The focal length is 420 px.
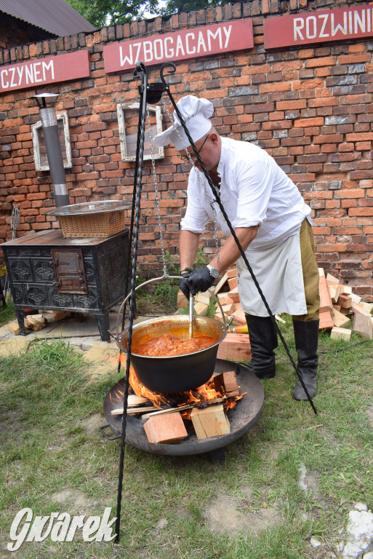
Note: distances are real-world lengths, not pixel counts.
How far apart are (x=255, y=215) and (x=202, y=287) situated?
612 mm

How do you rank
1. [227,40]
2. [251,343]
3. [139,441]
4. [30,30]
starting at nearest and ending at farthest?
[139,441], [251,343], [227,40], [30,30]

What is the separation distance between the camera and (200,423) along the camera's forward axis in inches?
103

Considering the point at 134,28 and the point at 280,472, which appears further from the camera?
the point at 134,28

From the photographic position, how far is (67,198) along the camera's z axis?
5.82 metres

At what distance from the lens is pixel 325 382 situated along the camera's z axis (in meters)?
3.61

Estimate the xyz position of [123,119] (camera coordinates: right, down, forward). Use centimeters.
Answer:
(-85, -218, 574)

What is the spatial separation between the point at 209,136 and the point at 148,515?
2344 millimetres

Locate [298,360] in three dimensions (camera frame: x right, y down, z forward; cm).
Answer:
(94, 68, 352)

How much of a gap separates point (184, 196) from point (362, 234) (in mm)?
2361

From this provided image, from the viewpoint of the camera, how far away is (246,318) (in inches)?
146

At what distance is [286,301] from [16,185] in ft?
16.2

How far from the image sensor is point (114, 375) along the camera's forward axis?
13.1 feet

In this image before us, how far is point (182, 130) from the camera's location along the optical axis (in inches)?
112

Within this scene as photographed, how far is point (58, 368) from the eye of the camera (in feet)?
14.0

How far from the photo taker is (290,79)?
201 inches

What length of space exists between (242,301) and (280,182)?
3.49ft

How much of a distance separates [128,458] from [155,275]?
3.57 meters

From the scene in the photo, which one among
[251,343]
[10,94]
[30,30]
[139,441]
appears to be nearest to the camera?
[139,441]

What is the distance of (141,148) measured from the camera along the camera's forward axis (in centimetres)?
233

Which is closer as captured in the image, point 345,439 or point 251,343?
point 345,439

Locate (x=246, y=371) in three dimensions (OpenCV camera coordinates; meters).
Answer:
(0.47, 0.73, 3.35)
